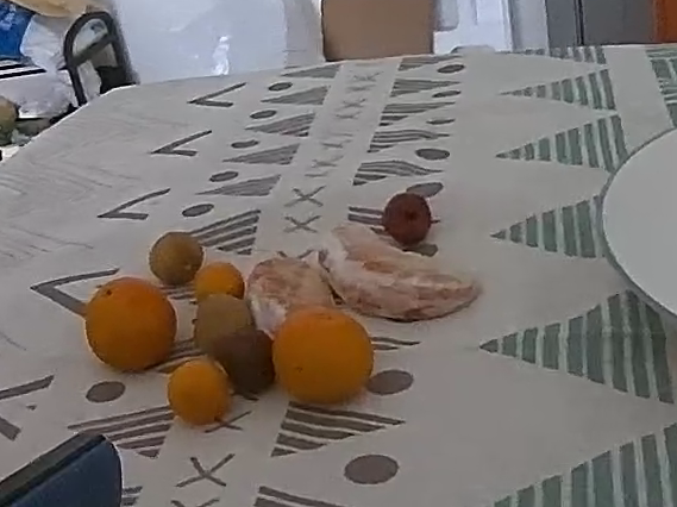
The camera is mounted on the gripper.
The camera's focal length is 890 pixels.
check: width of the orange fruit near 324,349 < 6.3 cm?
yes

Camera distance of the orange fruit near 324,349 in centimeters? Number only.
32.9

